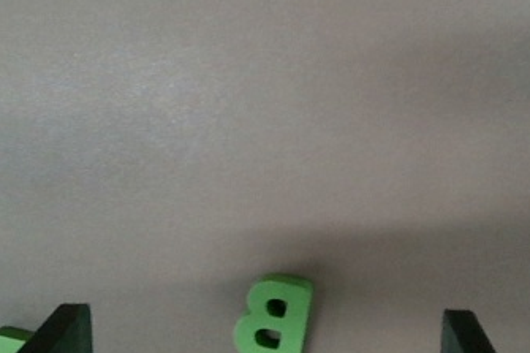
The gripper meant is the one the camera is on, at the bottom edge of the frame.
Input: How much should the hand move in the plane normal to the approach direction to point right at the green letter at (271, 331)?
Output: left: 0.1 in and down: 1.0 in
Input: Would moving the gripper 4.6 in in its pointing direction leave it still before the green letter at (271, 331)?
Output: no
